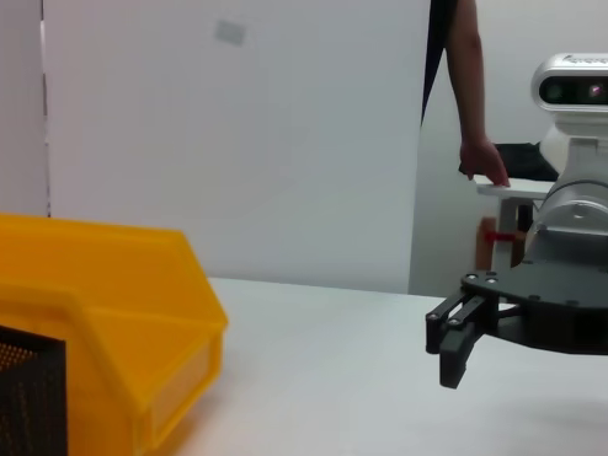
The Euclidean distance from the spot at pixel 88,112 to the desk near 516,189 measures 140.7 centimeters.
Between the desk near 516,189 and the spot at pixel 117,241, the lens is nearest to the spot at pixel 117,241.
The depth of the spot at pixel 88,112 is 81.7 centimeters.
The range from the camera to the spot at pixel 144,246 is 50.7 centimeters.
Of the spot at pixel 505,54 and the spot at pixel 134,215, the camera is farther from the spot at pixel 505,54.
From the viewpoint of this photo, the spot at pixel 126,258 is 51.2 centimeters away.
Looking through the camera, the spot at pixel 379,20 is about 75.9 centimeters away.
